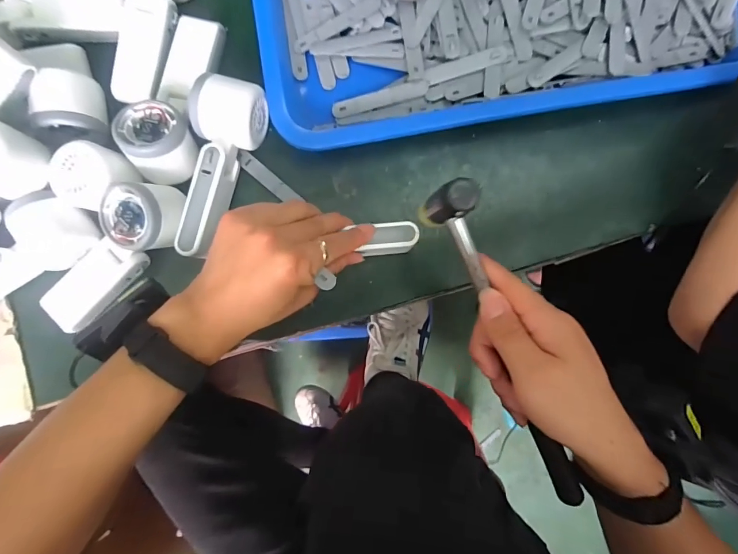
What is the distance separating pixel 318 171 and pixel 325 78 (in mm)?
93

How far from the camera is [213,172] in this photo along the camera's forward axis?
13.74 inches

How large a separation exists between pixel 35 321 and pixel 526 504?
128.6 cm

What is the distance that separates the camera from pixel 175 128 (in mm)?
349

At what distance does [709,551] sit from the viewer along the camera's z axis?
270mm

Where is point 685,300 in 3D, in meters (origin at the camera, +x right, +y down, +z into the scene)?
(0.272, 0.020, 0.321)

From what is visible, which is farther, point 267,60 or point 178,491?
point 178,491

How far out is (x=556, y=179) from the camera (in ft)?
1.23

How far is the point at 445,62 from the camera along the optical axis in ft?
1.22

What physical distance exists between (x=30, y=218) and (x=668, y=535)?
59.7 cm

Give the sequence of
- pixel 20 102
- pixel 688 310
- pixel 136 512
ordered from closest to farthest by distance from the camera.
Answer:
1. pixel 688 310
2. pixel 20 102
3. pixel 136 512

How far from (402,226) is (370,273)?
62mm

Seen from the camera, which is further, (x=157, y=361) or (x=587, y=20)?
(x=587, y=20)

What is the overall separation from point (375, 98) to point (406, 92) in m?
0.03

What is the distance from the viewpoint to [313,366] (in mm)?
1155

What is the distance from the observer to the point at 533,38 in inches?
14.73

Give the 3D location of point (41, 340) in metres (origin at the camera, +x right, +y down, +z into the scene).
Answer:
(-0.336, 0.065, 0.407)

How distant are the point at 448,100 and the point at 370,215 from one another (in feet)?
0.43

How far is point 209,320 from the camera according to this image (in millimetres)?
284

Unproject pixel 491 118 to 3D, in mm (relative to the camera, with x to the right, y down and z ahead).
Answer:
(117, -150, 364)

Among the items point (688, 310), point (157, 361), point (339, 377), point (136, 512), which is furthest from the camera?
point (339, 377)

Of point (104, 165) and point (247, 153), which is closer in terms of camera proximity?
point (104, 165)

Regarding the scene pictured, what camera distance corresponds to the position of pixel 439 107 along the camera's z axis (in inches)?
14.69
